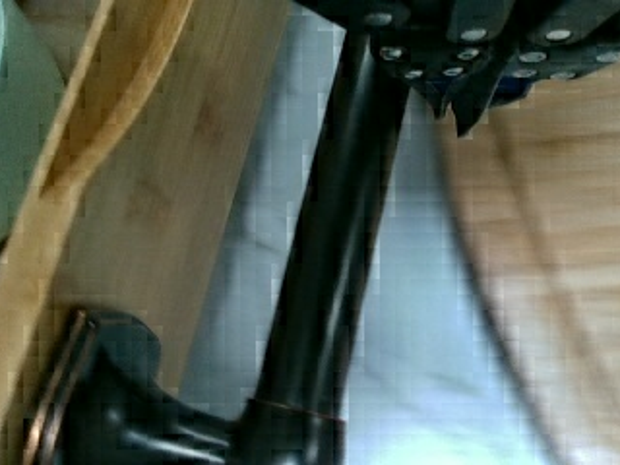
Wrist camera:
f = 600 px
Tell me how far into the scene pixel x=558, y=355 sits, measured from the camera. (in cm) A rough figure will do. Format: JSON
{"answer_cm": 20}
Is the camera more than 30 centimetres away from pixel x=411, y=345? Format: JSON
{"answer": false}
Pixel x=586, y=283 to pixel x=539, y=126, how far (cm)? A rough figure will do. Format: JSON
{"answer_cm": 6}
What distance is there between pixel x=411, y=345 and pixel x=582, y=241 (cm)? A rough figure will do. Format: JSON
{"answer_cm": 7}
Estimate the distance that separates pixel x=526, y=206 and pixel x=502, y=303. (in cm) A rough figure will do. Format: JSON
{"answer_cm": 4}
What's the distance to pixel x=582, y=241 from the camera position (cm)? A rough figure will do. Format: JSON
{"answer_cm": 21}
Estimate depth: pixel x=526, y=206. (in cm) A rough figure will do. Format: JSON
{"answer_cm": 22}
